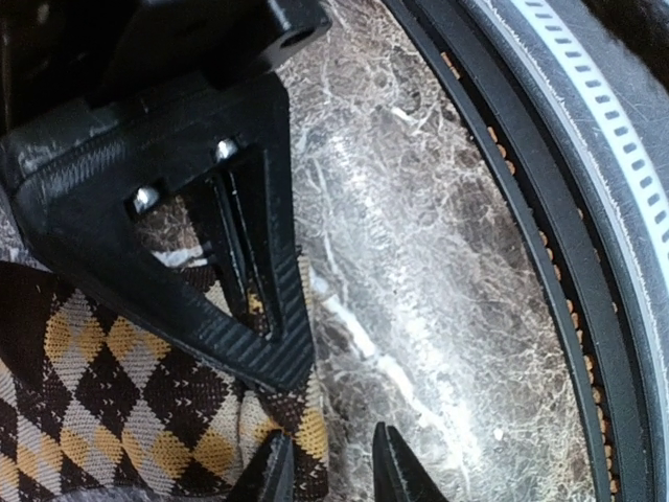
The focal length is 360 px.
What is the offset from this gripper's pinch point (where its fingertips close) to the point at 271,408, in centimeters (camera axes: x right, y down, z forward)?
(-1.8, -1.1, 0.1)

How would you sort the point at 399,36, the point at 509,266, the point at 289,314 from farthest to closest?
the point at 399,36
the point at 509,266
the point at 289,314

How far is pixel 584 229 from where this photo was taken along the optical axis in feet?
0.45

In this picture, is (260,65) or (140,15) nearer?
(140,15)

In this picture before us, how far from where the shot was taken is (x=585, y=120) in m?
0.15

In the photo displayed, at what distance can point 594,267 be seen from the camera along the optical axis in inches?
5.21

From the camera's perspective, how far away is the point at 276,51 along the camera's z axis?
63mm

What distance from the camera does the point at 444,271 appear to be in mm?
125

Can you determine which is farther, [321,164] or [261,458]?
[321,164]

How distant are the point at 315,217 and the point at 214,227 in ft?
0.12

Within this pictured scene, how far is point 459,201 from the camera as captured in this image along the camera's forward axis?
13.2 cm

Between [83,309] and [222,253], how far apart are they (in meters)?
0.06

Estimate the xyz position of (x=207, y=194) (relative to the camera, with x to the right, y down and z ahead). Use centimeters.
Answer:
(-3.4, -1.7, 9.8)

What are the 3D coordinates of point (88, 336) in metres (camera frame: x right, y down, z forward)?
(-0.082, 0.029, 0.103)

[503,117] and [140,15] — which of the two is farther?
[503,117]

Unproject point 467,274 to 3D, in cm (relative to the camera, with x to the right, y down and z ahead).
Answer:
(5.3, 0.8, 12.6)

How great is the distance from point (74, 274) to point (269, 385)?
0.187 feet

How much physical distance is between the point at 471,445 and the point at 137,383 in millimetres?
119

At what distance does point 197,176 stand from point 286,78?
9.2 centimetres

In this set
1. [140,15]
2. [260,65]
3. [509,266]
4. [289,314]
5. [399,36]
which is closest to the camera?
[140,15]

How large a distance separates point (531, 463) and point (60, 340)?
0.612ft

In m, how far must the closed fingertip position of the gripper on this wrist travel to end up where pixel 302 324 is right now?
0.04

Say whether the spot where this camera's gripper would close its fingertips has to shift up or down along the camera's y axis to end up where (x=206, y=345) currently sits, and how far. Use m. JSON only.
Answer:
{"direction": "up", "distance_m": 0.034}

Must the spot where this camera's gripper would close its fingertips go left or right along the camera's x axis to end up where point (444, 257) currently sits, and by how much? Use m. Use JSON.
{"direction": "right", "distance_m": 0.041}

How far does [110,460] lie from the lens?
0.313 ft

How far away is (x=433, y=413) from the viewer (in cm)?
11.4

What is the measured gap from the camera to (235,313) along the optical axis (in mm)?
106
